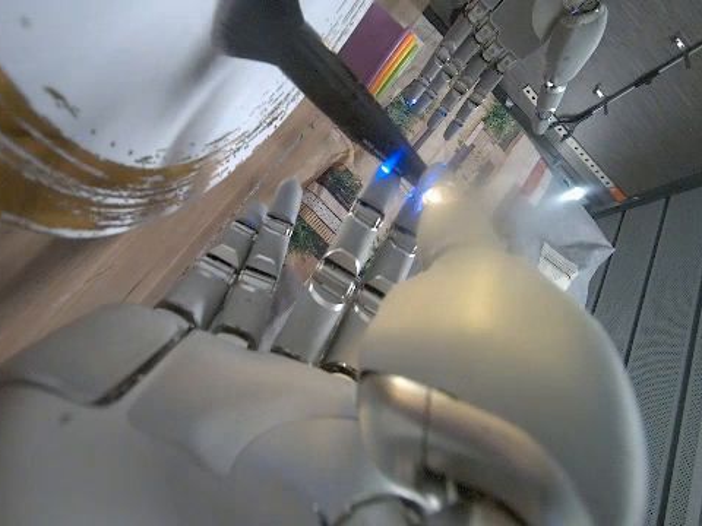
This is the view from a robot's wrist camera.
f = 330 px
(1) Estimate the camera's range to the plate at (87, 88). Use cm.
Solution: The plate at (87, 88) sits about 7.2cm away.
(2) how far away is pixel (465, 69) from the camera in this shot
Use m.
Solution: I'd say 0.416m.
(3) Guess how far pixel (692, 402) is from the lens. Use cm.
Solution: The camera is 137.7cm from pixel (692, 402).
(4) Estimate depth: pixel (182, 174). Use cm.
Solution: Around 14.0cm.
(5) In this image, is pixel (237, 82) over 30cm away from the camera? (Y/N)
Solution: N
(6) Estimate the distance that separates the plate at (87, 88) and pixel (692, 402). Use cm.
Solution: They're about 192.8cm apart.
